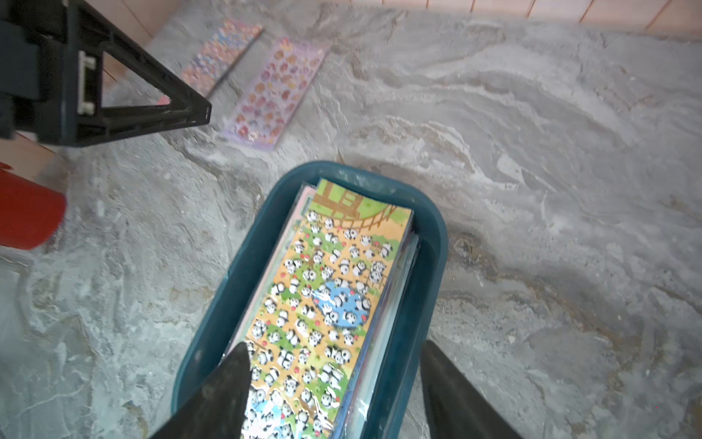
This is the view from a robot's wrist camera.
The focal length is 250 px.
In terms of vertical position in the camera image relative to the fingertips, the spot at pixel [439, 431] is further down.
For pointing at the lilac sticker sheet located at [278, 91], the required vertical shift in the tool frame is up.
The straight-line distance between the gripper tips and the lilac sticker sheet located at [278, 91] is 38.9 cm.
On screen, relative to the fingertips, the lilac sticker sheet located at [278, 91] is higher.
